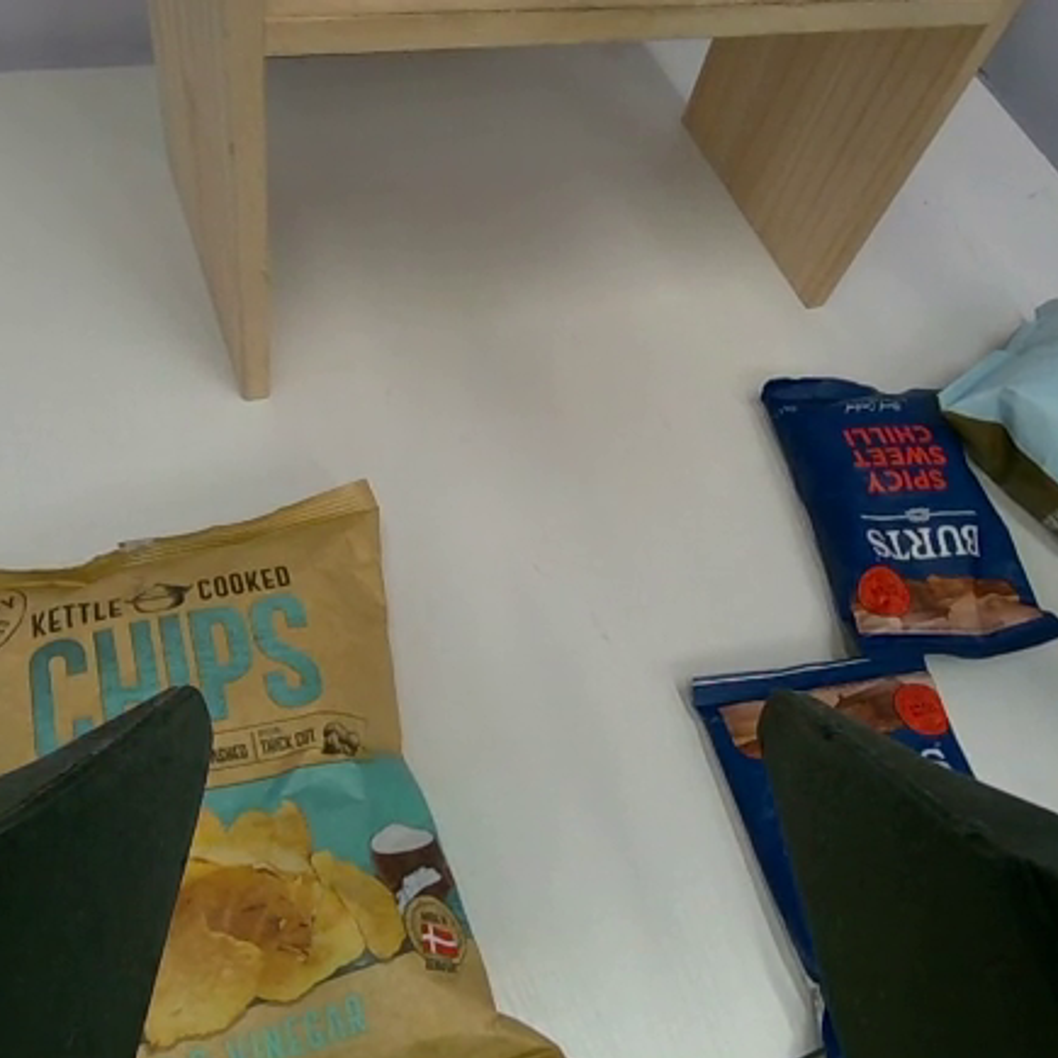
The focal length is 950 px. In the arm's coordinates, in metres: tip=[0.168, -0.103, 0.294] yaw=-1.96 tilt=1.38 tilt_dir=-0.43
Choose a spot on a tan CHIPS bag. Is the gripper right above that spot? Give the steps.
Tan CHIPS bag: pixel (319, 1008)
Spot straight below the gripper: (381, 944)
Error right in the image ≈ -0.020 m
Error up in the image ≈ -0.021 m
Image right, in the arm's axes = (cos(yaw), sin(yaw)) = (cos(-1.96), sin(-1.96)) = (-0.379, -0.925)
Image up, in the arm's axes = (-sin(yaw), cos(yaw)) = (0.925, -0.379)
Move = error right · image right + error up · image up = -0.020 · (-0.379, -0.925) + (-0.021) · (0.925, -0.379) = (-0.012, 0.026) m
New position = tip + move = (0.168, -0.103) + (-0.012, 0.026) = (0.156, -0.077) m
Distance to move = √((-0.012)² + 0.026²) = 0.029 m
Lined up (within 0.02 m)? 0.029 ≥ 0.02, so no
